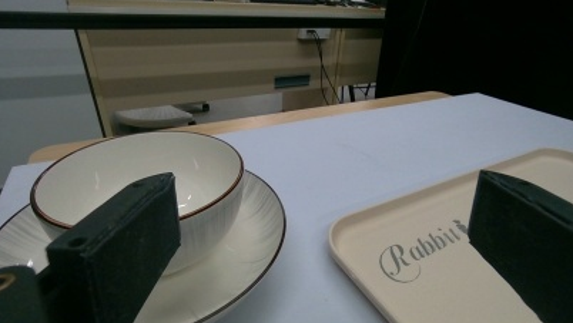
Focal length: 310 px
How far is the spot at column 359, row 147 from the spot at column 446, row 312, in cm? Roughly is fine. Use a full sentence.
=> Taking depth into account, the spot at column 359, row 147 and the spot at column 446, row 312 are 24 cm apart.
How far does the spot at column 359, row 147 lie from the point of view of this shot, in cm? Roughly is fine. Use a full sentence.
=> The distance from the camera to the spot at column 359, row 147 is 40 cm.
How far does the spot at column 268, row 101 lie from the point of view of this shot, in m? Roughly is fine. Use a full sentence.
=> The spot at column 268, row 101 appears at a camera distance of 2.28 m.
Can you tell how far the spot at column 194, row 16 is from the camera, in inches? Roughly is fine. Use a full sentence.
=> The distance between the lens and the spot at column 194, row 16 is 45 in.
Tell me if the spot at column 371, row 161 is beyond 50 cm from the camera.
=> No.
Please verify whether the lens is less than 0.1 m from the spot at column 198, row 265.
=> No.
